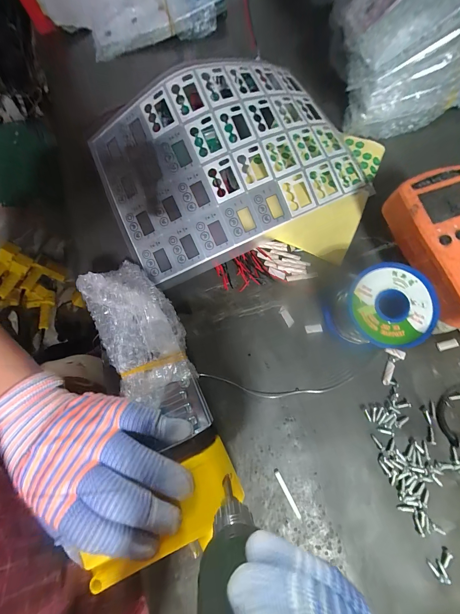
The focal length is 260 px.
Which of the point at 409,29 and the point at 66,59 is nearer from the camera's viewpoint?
the point at 409,29

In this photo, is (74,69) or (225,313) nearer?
(225,313)

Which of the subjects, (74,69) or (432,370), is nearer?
(432,370)

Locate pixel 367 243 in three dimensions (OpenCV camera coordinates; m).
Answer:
(0.145, -0.067, 0.277)

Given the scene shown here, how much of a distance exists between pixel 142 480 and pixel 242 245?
0.215 metres

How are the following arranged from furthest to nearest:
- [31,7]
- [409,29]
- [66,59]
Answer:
1. [66,59]
2. [31,7]
3. [409,29]

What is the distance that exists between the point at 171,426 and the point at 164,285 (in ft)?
0.449

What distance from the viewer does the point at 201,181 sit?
26.2cm

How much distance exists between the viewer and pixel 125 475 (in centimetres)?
17.6

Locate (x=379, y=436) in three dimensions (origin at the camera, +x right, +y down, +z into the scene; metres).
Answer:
(0.135, 0.117, 0.237)

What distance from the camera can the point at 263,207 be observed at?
0.267m

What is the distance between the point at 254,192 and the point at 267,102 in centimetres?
9.7

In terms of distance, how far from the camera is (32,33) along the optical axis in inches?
14.40

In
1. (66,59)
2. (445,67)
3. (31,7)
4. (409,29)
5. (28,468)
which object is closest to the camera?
(28,468)

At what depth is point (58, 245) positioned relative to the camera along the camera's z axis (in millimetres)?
1139

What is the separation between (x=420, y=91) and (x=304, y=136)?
121 mm

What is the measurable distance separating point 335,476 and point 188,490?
5.23 inches

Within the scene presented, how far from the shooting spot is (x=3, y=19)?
33.4cm

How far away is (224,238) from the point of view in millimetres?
268

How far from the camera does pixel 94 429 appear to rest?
0.187m

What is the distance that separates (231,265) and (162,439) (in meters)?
0.169

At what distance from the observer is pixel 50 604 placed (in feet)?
0.591

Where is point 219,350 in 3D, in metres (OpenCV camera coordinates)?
(-0.010, 0.042, 0.255)
